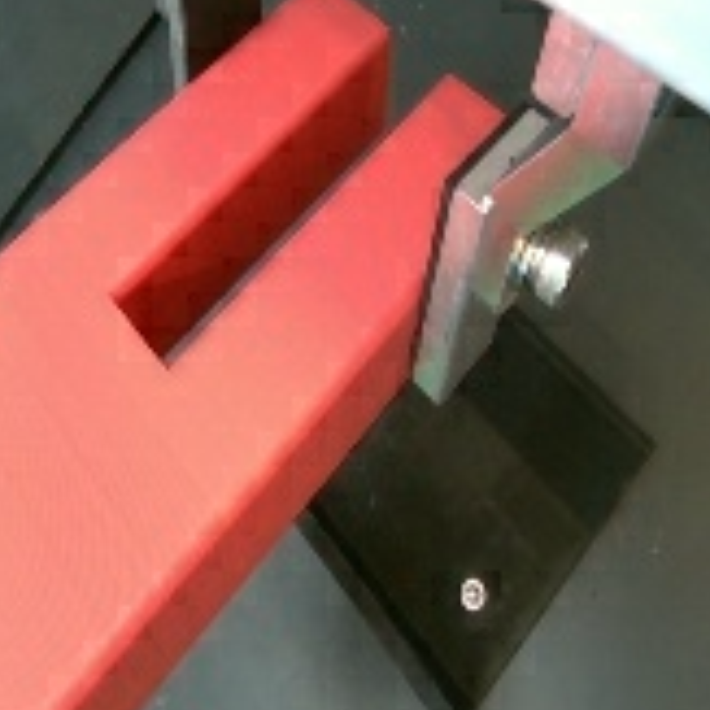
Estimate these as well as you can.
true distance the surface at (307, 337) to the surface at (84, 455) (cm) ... 4.1
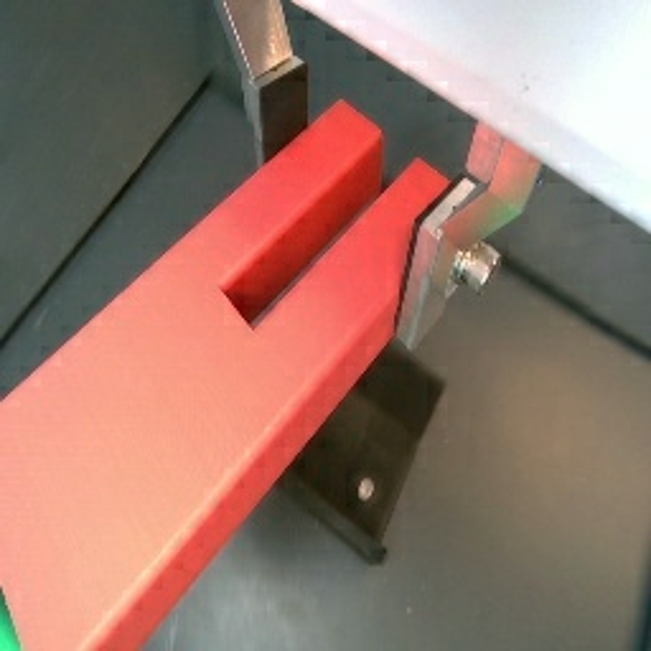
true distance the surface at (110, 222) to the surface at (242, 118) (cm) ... 15.4
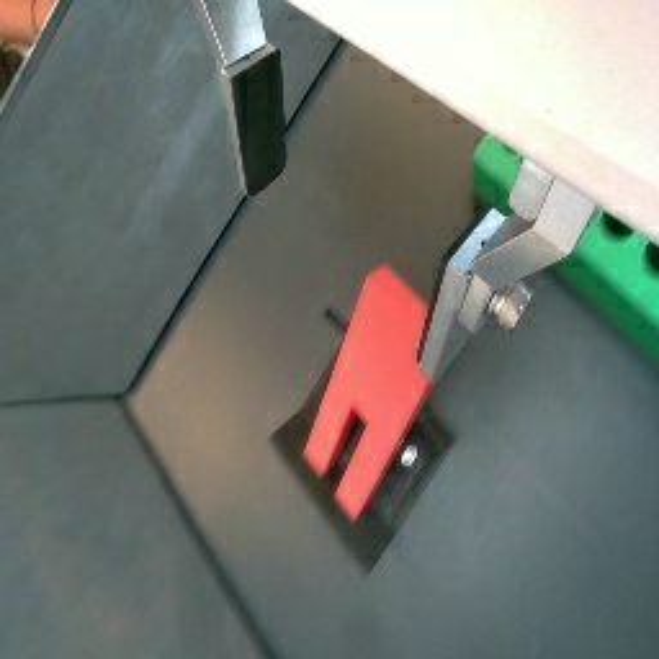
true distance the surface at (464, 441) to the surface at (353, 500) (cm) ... 10.1
